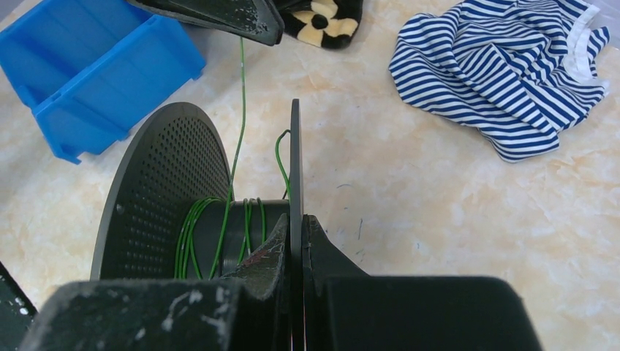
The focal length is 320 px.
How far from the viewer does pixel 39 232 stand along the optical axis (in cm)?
43.0

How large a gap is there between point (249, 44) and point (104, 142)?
0.251 m

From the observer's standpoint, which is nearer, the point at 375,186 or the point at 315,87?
the point at 375,186

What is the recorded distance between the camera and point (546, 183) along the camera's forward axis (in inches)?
13.88

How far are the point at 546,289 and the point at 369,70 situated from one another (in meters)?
0.325

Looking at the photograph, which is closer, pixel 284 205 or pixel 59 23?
pixel 284 205

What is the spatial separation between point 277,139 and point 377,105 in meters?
0.138

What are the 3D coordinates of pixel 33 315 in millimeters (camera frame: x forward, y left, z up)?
(395, 349, -174)

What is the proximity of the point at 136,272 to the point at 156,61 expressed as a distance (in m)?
0.356

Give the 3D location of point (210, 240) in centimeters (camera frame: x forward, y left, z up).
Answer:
(16.5, 5.2, -3.3)

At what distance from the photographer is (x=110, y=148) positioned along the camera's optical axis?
0.454 meters

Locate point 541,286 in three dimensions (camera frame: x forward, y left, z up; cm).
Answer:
(32.4, -24.0, -11.3)

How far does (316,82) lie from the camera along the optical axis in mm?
435

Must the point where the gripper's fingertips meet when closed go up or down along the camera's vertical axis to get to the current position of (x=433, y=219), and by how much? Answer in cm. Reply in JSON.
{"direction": "down", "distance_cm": 2.7}

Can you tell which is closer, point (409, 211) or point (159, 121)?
point (159, 121)

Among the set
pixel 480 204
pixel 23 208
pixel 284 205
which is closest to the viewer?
pixel 284 205

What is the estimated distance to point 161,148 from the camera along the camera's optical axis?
0.488 feet

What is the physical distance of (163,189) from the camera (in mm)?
152

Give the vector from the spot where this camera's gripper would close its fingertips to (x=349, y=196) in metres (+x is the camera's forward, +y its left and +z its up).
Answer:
(0.233, -0.051, -0.002)

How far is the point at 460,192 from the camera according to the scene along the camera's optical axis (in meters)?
0.364

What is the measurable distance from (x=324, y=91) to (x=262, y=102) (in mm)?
87

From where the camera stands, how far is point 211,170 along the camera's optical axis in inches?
8.43

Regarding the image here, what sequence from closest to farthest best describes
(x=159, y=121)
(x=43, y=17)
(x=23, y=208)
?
(x=159, y=121) → (x=43, y=17) → (x=23, y=208)

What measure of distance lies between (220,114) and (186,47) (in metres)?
0.097

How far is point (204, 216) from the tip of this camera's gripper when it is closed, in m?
0.061

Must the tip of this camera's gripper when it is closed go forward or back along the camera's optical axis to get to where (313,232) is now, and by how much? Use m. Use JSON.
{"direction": "back", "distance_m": 0.032}

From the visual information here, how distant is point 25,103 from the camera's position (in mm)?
427
